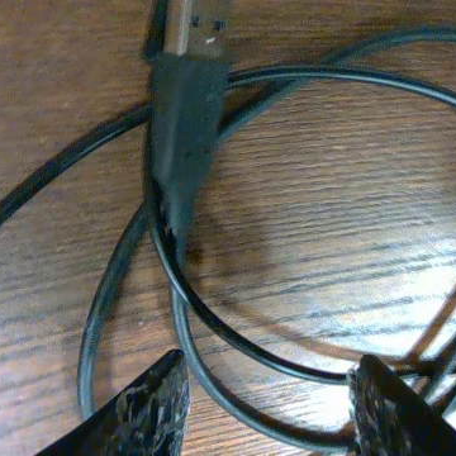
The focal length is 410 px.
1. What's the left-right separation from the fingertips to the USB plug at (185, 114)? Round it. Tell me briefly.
2 cm left, roughly.
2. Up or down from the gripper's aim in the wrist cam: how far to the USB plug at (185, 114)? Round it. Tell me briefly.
Around 6 cm up, I think.
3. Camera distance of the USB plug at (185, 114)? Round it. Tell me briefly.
About 8 cm from the camera.
